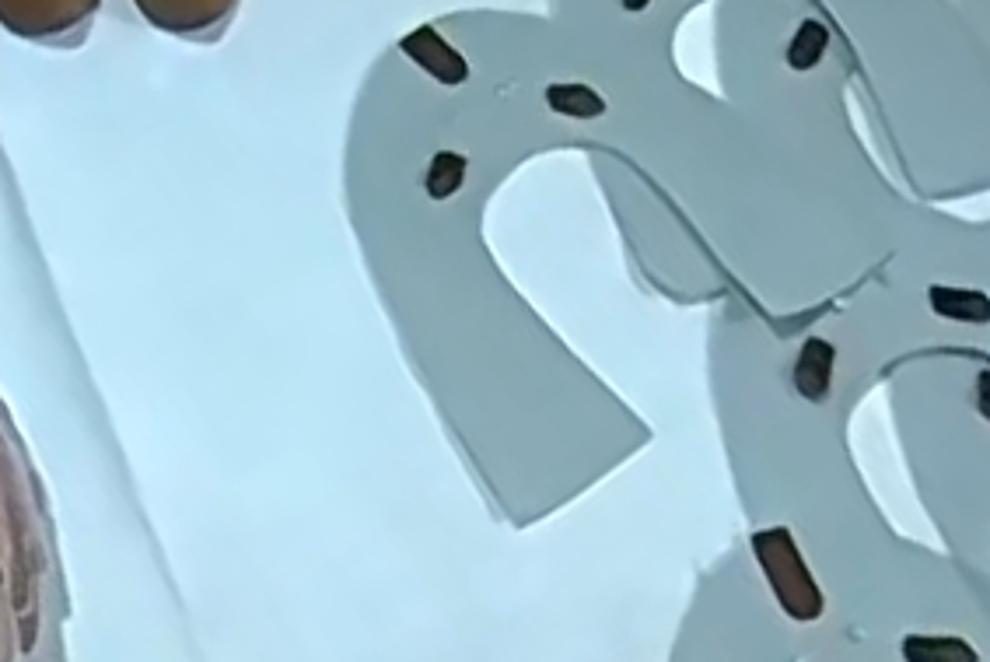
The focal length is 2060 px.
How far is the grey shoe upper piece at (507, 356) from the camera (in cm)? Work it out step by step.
Endpoints: (488, 492), (864, 209)
Actual size ≈ 15.6 cm
Size in the image = sqrt((864 - 488)^2 + (492 - 209)^2) = 471 px
Depth = focal length * actual size / size in the image = 2060 * 15.6 / 471 = 68.2 cm
